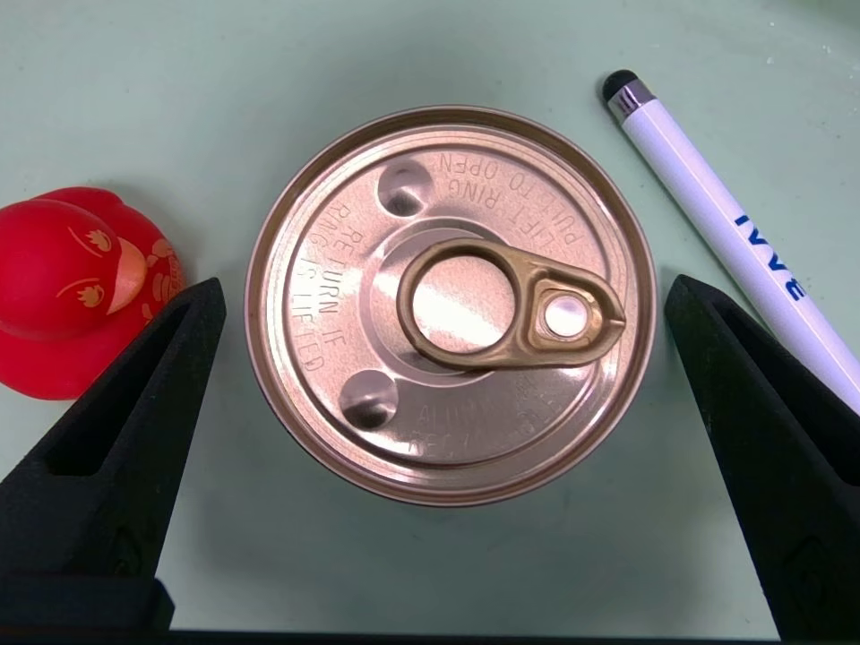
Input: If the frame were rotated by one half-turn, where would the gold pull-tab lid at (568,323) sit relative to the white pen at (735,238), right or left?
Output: right
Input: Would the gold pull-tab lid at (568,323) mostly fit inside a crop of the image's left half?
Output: no
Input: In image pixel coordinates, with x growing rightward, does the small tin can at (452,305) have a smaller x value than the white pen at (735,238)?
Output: yes
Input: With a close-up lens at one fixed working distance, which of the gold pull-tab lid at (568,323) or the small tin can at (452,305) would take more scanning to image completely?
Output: the small tin can
